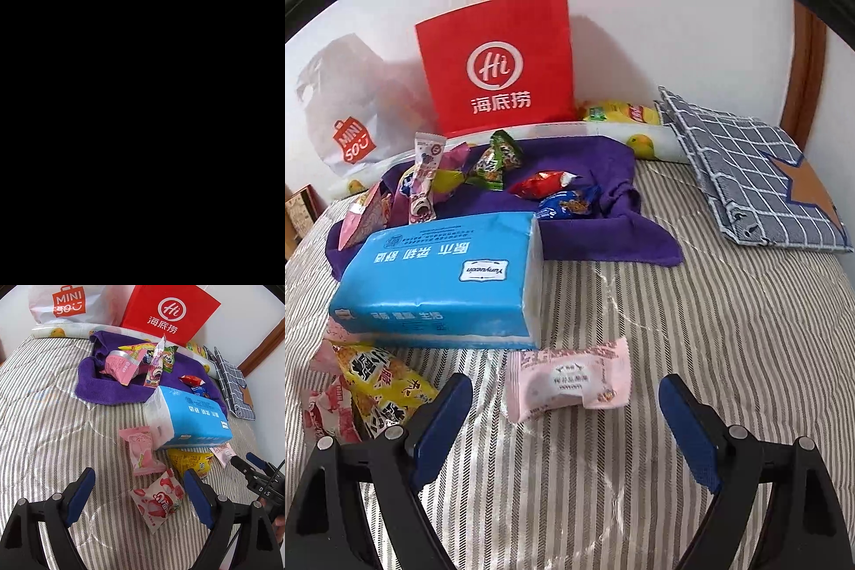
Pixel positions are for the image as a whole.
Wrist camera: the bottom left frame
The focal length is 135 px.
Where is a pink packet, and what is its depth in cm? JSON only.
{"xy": [143, 451], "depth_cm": 16.4}
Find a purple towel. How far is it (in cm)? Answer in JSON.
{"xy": [97, 388], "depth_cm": 18.0}
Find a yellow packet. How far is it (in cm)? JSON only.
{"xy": [189, 460], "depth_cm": 17.3}
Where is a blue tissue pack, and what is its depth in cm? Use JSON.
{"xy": [192, 421], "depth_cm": 17.7}
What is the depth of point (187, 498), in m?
0.186
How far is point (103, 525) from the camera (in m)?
0.129
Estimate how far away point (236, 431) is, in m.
0.351
